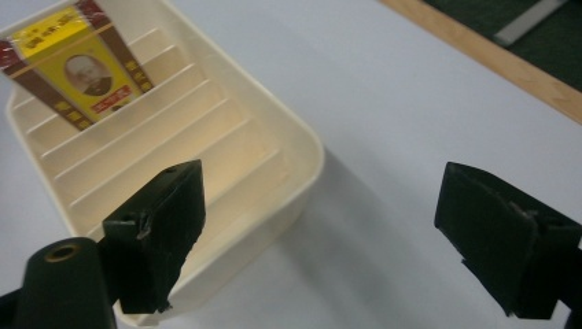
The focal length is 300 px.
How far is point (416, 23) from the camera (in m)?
0.335
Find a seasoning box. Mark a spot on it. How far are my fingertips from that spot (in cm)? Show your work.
Where the fingertips would meet: at (314, 181), depth ≈ 11.2 cm
Seasoning box: at (67, 58), depth ≈ 16.4 cm
Forward = object depth - fingertip depth = 16.4 - 11.2 = 5.2 cm
Right of the fingertips ≈ -13.2 cm
Down from the fingertips ≈ -6.5 cm
Distance = √(forward² + right² + down²) = √(5.2² + (-13.2)² + (-6.5)²) = 15.6 cm
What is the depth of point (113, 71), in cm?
18.8
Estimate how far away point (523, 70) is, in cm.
31.2
